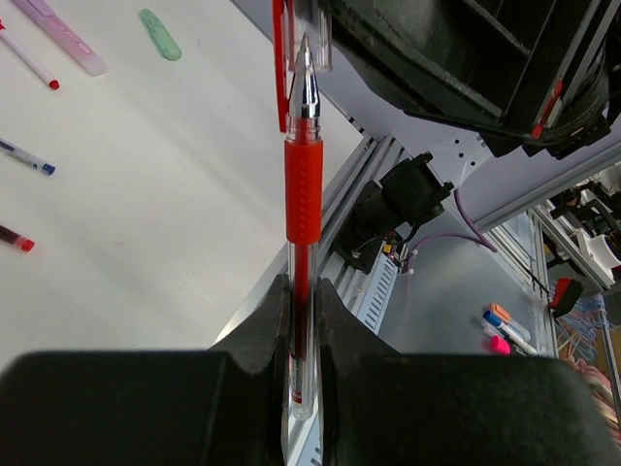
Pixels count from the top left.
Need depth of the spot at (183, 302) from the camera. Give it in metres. 0.368 metres
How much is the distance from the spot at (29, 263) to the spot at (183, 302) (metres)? 0.130 metres
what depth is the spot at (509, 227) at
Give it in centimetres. 100.2 centimetres
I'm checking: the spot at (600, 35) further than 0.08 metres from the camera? yes
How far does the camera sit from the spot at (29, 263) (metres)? 0.304 metres
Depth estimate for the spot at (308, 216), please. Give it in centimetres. 10.9 centimetres
